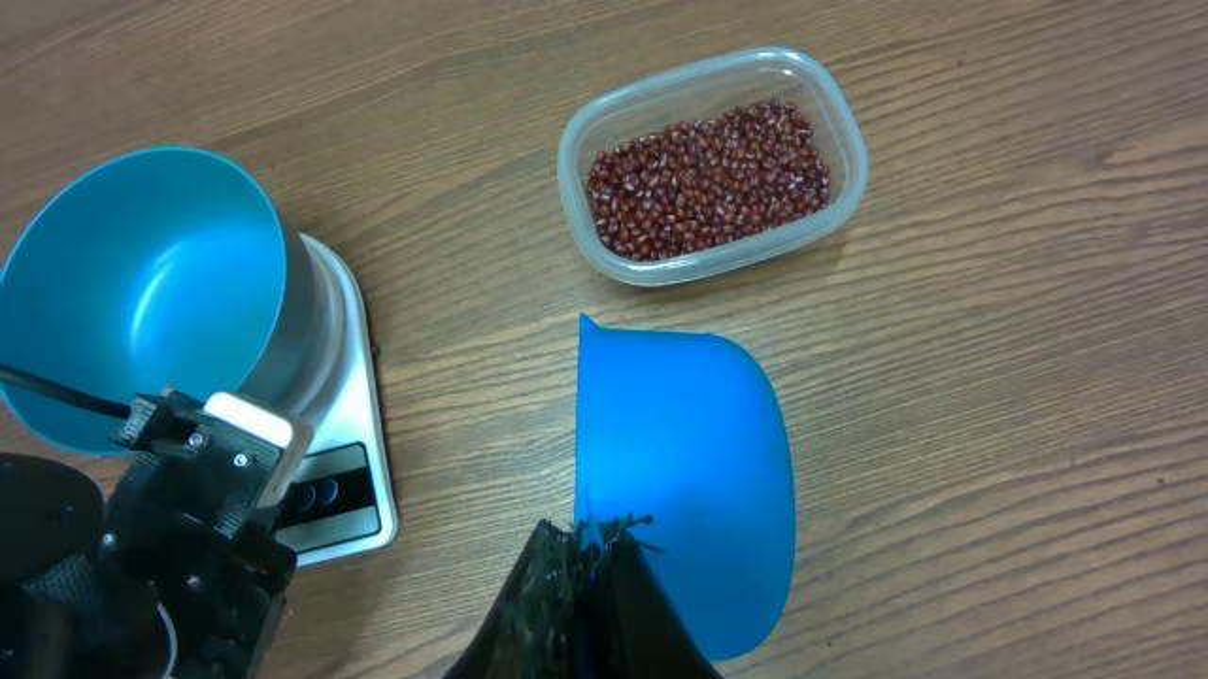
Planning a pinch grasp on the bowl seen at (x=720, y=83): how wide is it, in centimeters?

16.2 centimeters.

